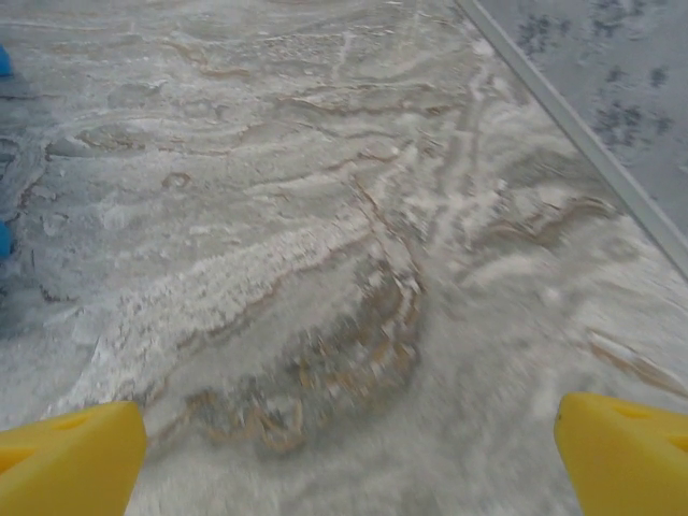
the spot at column 106, row 91 z-depth = 26 cm
the spot at column 485, row 225 z-depth = 22 cm
the spot at column 125, row 129 z-depth = 24 cm
